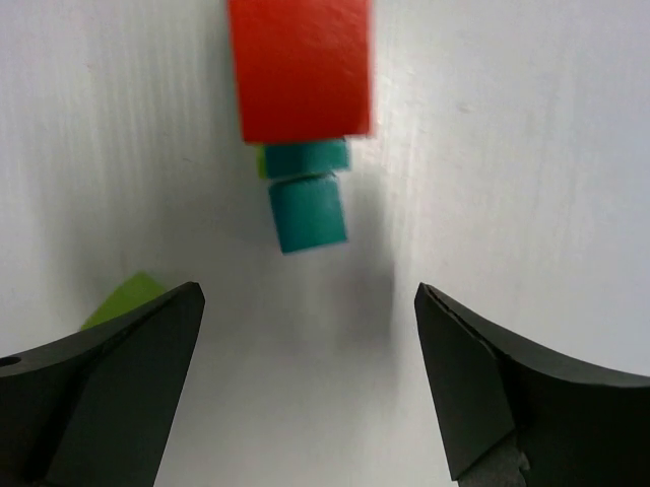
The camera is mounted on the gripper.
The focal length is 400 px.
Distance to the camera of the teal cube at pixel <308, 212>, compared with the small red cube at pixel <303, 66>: farther.
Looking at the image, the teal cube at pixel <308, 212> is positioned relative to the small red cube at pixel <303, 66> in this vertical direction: down.
